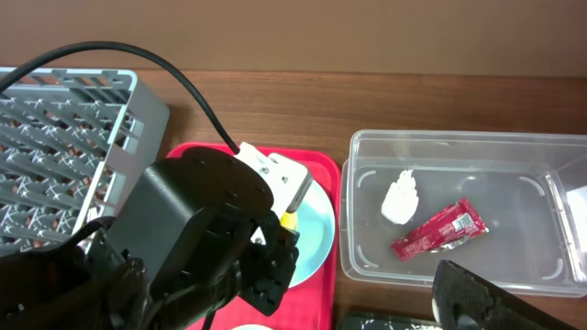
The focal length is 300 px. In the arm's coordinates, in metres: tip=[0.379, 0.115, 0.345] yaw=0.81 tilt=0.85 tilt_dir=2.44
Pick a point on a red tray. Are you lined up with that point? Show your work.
Red tray: at (304, 312)
Where the gripper would land if lowered vertically: (308, 292)
Offset right in the picture ≈ -0.005 m
Offset up in the picture ≈ -0.025 m
Picture right, in the arm's axes = (cos(yaw), sin(yaw)) = (cos(0.81), sin(0.81)) = (0.689, 0.724)
Picture up, in the arm's axes = (-sin(yaw), cos(yaw)) = (-0.724, 0.689)
Move = offset right × picture right + offset up × picture up = -0.005 × (0.689, 0.724) + (-0.025) × (-0.724, 0.689) = (0.015, -0.021) m
Target = tip + move = (0.379, 0.115) + (0.015, -0.021) = (0.394, 0.094) m
Distance to move = √(0.015² + (-0.021)²) = 0.026 m
Lined up (within 0.02 m)? 0.026 ≥ 0.02, so no
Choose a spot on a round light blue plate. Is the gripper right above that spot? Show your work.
Round light blue plate: at (315, 210)
Where the gripper would land if lowered vertically: (308, 292)
Offset right in the picture ≈ 0.013 m
Offset up in the picture ≈ 0.116 m
Picture right, in the arm's axes = (cos(yaw), sin(yaw)) = (cos(0.81), sin(0.81)) = (0.689, 0.724)
Picture up, in the arm's axes = (-sin(yaw), cos(yaw)) = (-0.724, 0.689)
Move = offset right × picture right + offset up × picture up = 0.013 × (0.689, 0.724) + 0.116 × (-0.724, 0.689) = (-0.075, 0.089) m
Target = tip + move = (0.379, 0.115) + (-0.075, 0.089) = (0.304, 0.204) m
Distance to move = √((-0.075)² + 0.089²) = 0.116 m
Lined up (within 0.02 m)? 0.116 ≥ 0.02, so no
